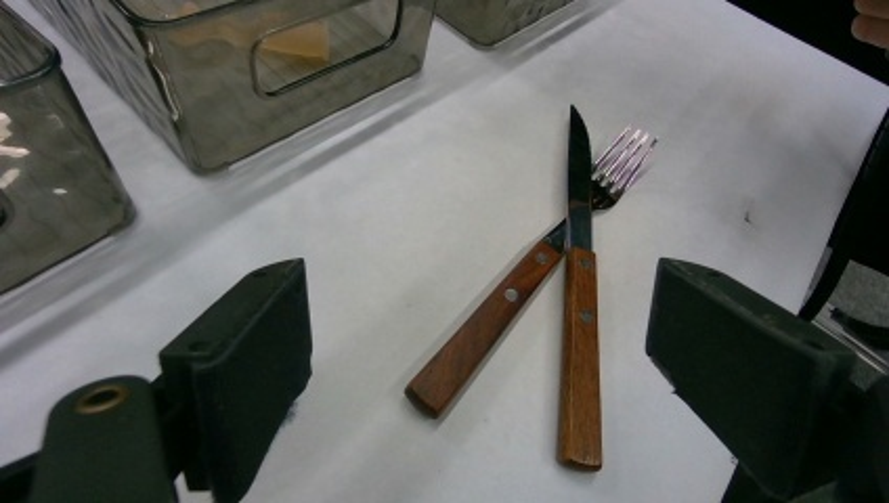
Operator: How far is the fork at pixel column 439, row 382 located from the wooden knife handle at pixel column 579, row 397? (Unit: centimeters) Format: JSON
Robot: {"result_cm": 5.7}
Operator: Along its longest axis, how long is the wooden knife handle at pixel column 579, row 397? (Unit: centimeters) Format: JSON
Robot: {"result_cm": 9.5}
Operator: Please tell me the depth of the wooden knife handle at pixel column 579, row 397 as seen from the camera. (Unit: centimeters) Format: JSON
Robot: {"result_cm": 18.0}
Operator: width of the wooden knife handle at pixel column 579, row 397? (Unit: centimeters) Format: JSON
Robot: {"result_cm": 1.5}
